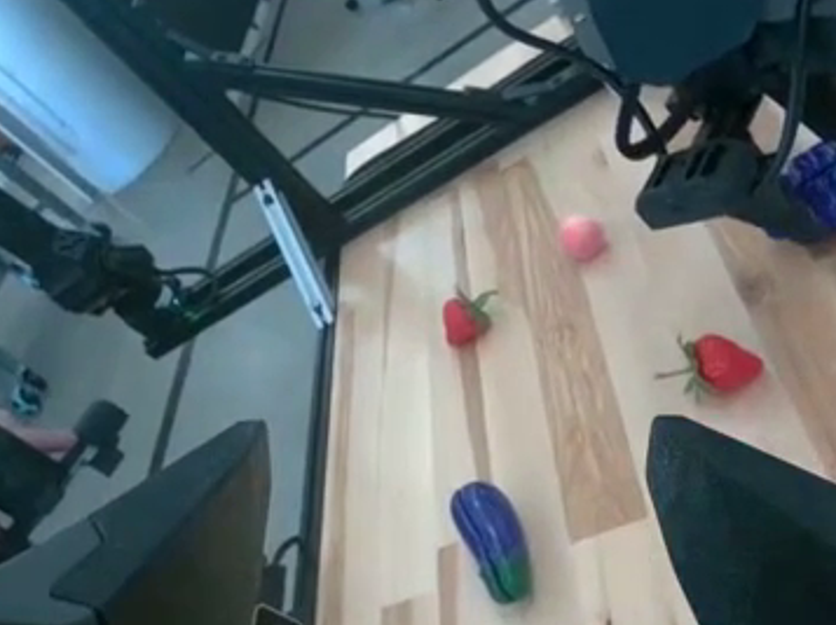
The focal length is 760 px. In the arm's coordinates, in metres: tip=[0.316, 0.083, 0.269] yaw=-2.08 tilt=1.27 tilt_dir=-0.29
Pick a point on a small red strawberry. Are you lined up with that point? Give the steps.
Small red strawberry: at (722, 371)
Spot straight below the gripper: below the image
Offset right in the image ≈ 0.020 m
Offset up in the image ≈ 0.210 m
Image right, in the arm's axes = (cos(yaw), sin(yaw)) = (cos(-2.08), sin(-2.08)) = (-0.487, -0.873)
Image up, in the arm's axes = (-sin(yaw), cos(yaw)) = (0.873, -0.487)
Move = offset right · image right + offset up · image up = 0.020 · (-0.487, -0.873) + 0.210 · (0.873, -0.487) = (0.174, -0.120) m
New position = tip + move = (0.316, 0.083) + (0.174, -0.120) = (0.490, -0.037) m
Distance to move = √(0.174² + (-0.120)²) = 0.211 m
Lined up (within 0.02 m)? 0.211 ≥ 0.02, so no
